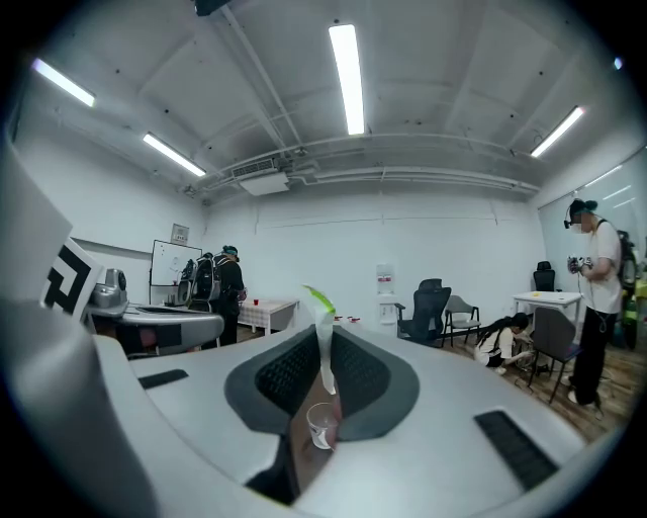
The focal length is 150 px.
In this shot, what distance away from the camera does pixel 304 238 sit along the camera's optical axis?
10.505 feet

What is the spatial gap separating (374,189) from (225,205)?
406.7cm

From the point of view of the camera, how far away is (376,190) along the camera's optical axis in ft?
9.833

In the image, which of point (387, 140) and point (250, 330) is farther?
point (250, 330)

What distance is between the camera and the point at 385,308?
2405 mm

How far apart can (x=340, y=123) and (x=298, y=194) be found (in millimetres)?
1735

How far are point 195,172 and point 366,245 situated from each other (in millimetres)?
3696

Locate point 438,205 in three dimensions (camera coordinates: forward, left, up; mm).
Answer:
(2645, -2305, 1002)

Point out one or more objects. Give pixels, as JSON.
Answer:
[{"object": "cup", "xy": [321, 424]}, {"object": "straw", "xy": [324, 349]}]

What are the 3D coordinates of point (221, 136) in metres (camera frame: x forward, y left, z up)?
(2.217, 2.035, 2.337)

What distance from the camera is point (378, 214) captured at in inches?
114.82

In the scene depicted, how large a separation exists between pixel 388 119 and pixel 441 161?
4.624ft

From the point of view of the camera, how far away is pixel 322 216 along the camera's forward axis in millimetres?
3182

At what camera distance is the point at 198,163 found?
2.702 m

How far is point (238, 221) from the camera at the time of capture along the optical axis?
372.1cm

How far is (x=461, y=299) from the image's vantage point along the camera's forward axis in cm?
210.9
